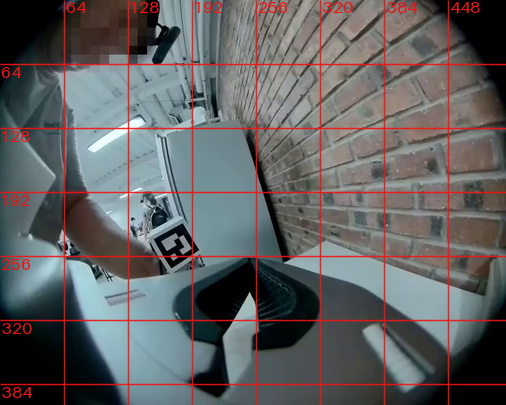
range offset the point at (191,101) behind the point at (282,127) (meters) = 0.866
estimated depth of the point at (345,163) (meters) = 0.255
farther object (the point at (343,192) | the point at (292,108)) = point at (292,108)
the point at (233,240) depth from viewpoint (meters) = 0.681
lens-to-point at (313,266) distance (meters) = 0.314
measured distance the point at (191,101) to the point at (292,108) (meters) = 1.794
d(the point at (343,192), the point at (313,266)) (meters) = 0.233
